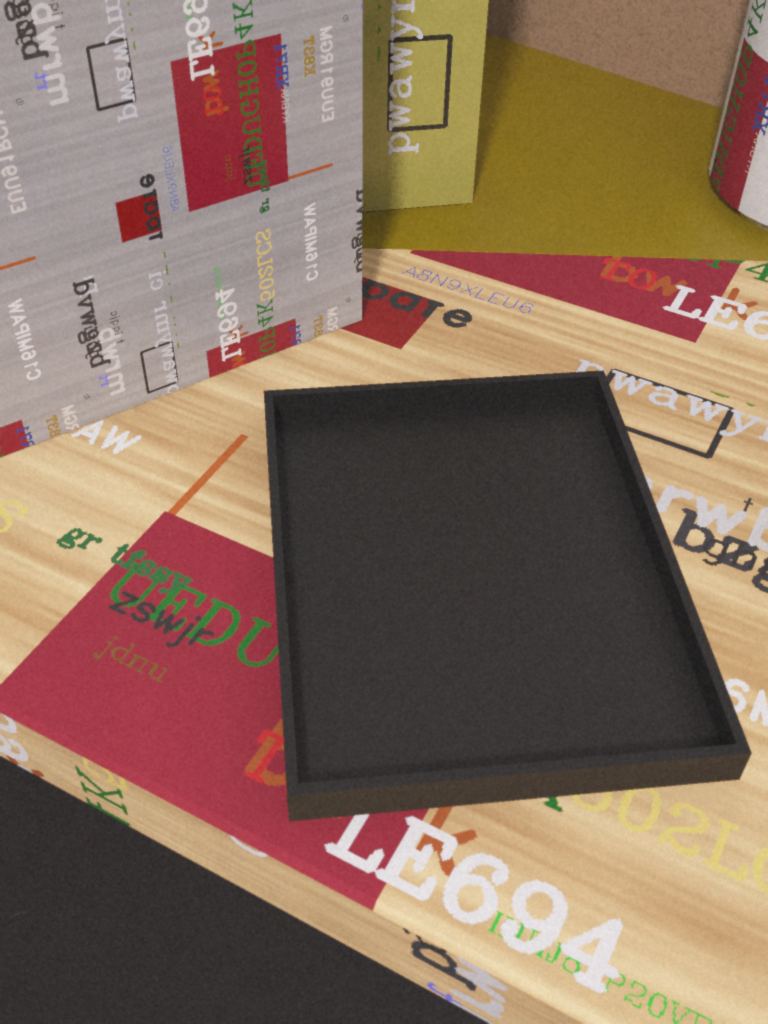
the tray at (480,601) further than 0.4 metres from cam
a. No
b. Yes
a.
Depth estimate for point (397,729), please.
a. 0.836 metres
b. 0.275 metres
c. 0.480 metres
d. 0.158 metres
b.
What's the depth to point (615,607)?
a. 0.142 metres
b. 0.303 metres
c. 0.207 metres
b.
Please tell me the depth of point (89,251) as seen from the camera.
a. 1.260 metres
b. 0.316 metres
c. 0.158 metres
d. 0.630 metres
b.
